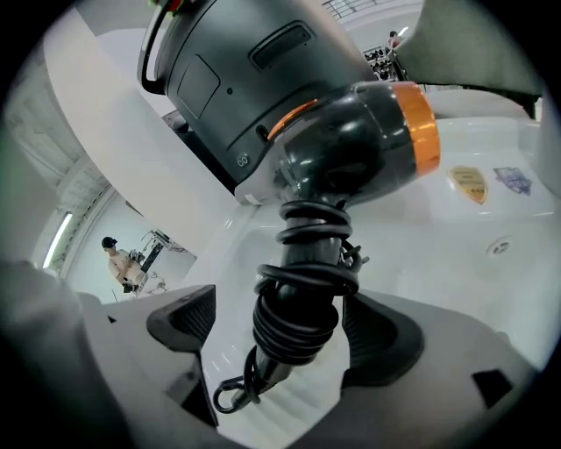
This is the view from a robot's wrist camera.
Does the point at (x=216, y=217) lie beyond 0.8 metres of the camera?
no

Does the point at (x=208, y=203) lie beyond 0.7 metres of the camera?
no

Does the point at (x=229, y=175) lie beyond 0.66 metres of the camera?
no

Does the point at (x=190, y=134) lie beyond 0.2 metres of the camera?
yes

